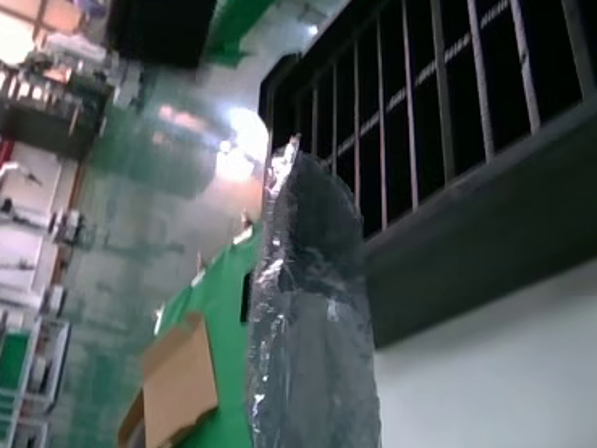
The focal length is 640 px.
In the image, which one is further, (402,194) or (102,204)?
(102,204)

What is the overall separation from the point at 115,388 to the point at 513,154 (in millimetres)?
4372

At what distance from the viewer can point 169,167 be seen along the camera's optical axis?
4.888m

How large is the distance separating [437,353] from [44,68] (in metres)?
6.692

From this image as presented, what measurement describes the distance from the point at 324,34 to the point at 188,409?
27.80 inches

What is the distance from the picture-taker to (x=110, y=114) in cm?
797.3

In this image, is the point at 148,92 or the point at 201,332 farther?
the point at 148,92

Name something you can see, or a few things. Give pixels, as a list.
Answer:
- packaging [316, 319]

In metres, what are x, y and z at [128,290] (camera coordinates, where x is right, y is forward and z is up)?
(-1.322, 4.836, -0.516)

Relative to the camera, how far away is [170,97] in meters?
5.530

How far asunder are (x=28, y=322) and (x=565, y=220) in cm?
701.4

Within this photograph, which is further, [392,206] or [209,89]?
[209,89]

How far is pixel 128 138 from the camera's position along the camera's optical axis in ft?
21.659

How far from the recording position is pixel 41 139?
8.046 metres

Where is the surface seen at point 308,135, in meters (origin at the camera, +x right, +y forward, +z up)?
(0.010, 0.737, 0.100)

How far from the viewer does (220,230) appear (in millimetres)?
3506

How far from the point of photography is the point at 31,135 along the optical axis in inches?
314.07

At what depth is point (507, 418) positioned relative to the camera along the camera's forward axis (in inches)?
21.03
